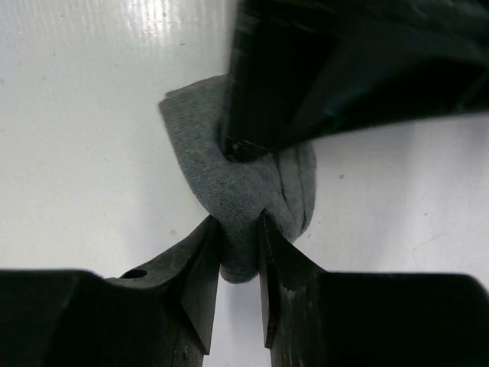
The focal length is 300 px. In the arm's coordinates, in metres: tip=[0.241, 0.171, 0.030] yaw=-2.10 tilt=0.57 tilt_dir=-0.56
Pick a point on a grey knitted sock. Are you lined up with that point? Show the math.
Grey knitted sock: at (277, 183)
Where the gripper would land: (240, 219)
Error right in the image ≈ 0.019 m
Error up in the image ≈ 0.018 m
Image right, in the arm's axes = (cos(yaw), sin(yaw)) = (cos(-2.10), sin(-2.10)) = (-0.505, -0.863)
Image up, in the arm's axes = (-sin(yaw), cos(yaw)) = (0.863, -0.505)
Move = error right * image right + error up * image up = 0.019 * (-0.505, -0.863) + 0.018 * (0.863, -0.505) = (0.006, -0.025) m
Target = tip + move = (0.241, 0.171) + (0.006, -0.025) = (0.247, 0.146) m
Distance to move = sqrt(0.006^2 + (-0.025)^2) = 0.026 m
Lined up (within 0.02 m)? 0.026 >= 0.02, so no
